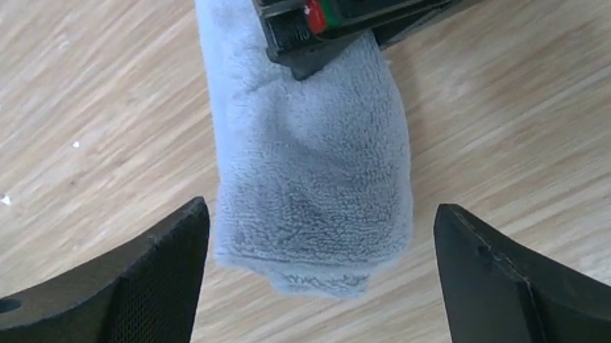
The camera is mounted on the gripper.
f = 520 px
How far away along the pointing direction is the grey towel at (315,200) from the gripper fingertips (millimeters)? No need to be exact. Number only. Answer: 13
